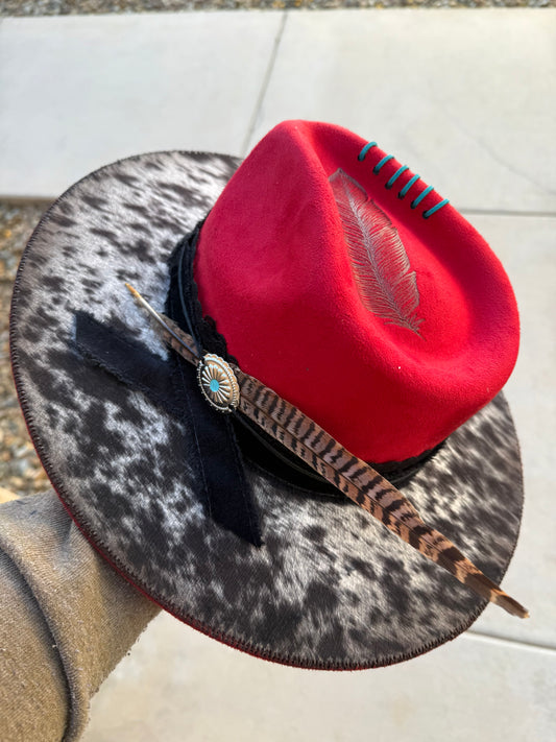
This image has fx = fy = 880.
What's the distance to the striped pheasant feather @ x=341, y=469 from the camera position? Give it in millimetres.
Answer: 527 millimetres
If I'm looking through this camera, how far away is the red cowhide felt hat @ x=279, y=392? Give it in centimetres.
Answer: 53.5 centimetres
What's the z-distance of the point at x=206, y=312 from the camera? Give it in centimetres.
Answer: 56.0 centimetres
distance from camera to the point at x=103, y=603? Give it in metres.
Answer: 0.527 metres
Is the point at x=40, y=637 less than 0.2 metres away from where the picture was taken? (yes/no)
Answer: No
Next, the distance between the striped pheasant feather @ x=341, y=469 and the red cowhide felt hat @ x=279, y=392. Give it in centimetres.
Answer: 5.9 centimetres
